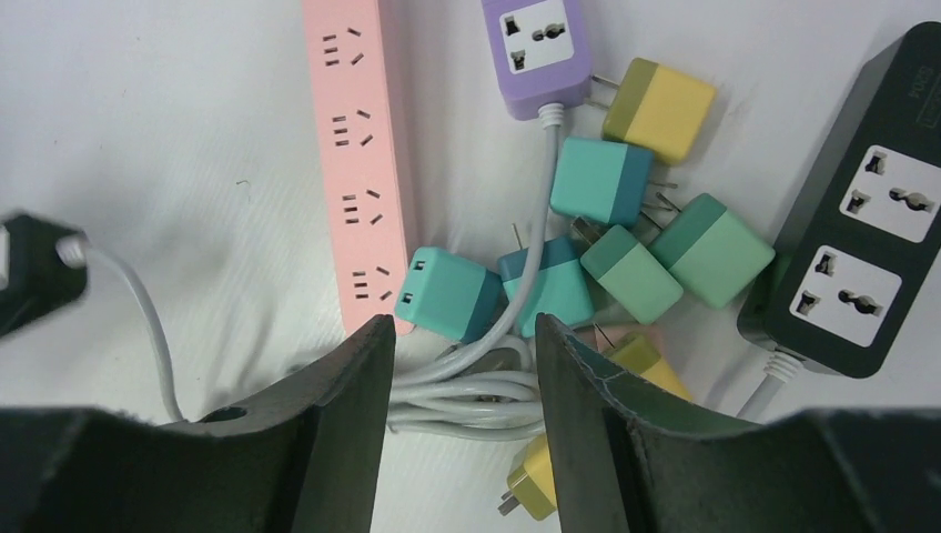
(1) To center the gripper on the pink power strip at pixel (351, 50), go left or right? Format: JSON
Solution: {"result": "left"}
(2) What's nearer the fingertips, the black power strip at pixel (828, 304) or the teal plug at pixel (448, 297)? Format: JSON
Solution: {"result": "teal plug"}
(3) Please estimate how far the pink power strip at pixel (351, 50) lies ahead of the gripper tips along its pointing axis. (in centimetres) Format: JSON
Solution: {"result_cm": 16.4}
